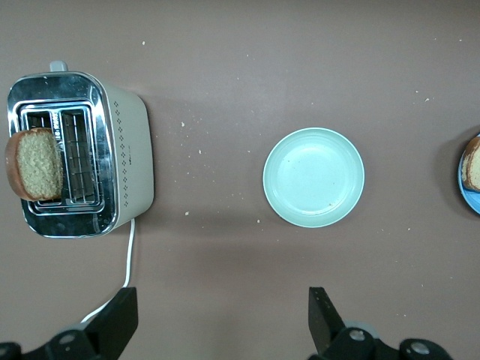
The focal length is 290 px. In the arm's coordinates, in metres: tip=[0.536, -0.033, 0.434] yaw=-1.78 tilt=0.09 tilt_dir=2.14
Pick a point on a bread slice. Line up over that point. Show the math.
Bread slice: pixel (32, 153)
Where the gripper would land: (250, 181)
Error right in the picture: about -0.301 m
Error up in the picture: about 0.073 m
Picture right, in the arm's axes = (cos(yaw), sin(yaw)) = (cos(-1.78), sin(-1.78)) = (-0.208, -0.978)
Picture up, in the arm's axes = (-sin(yaw), cos(yaw)) = (0.978, -0.208)
Move = error right * picture right + error up * picture up = -0.301 * (-0.208, -0.978) + 0.073 * (0.978, -0.208) = (0.134, 0.279) m
New position = tip + move = (0.536, -0.033) + (0.134, 0.279) = (0.670, 0.246) m
Distance to move = sqrt(0.134^2 + 0.279^2) = 0.310 m
Lined up before moving (within 0.02 m)? 0.310 >= 0.02, so no
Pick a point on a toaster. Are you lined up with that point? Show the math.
Toaster: pixel (97, 120)
Where the gripper would land: (250, 181)
Error right in the picture: about -0.212 m
Error up in the picture: about 0.118 m
Picture right, in the arm's axes = (cos(yaw), sin(yaw)) = (cos(-1.78), sin(-1.78)) = (-0.208, -0.978)
Picture up, in the arm's axes = (-sin(yaw), cos(yaw)) = (0.978, -0.208)
Move = error right * picture right + error up * picture up = -0.212 * (-0.208, -0.978) + 0.118 * (0.978, -0.208) = (0.159, 0.183) m
New position = tip + move = (0.536, -0.033) + (0.159, 0.183) = (0.695, 0.150) m
Distance to move = sqrt(0.159^2 + 0.183^2) = 0.242 m
Lined up (within 0.02 m)? 0.242 >= 0.02, so no
